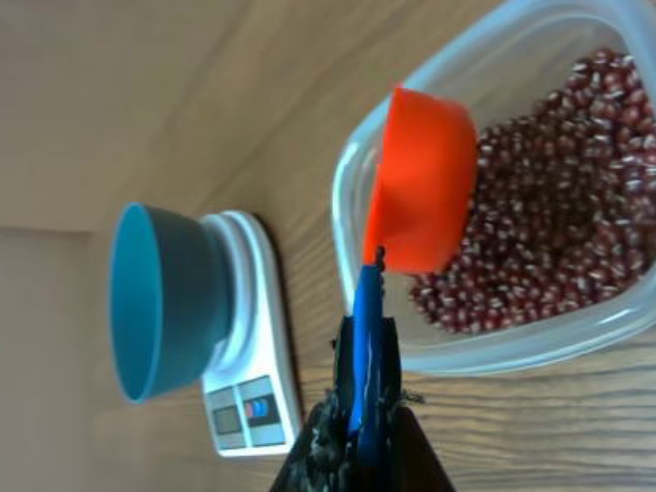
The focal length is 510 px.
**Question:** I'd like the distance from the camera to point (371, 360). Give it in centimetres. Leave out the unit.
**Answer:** 8.7

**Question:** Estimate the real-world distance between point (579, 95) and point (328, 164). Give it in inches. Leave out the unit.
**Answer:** 8.9

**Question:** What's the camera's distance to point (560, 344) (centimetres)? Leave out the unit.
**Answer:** 15.3

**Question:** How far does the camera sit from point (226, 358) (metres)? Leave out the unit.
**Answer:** 0.442

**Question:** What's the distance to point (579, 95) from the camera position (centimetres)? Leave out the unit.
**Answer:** 18.9

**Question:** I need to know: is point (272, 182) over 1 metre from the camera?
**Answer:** no

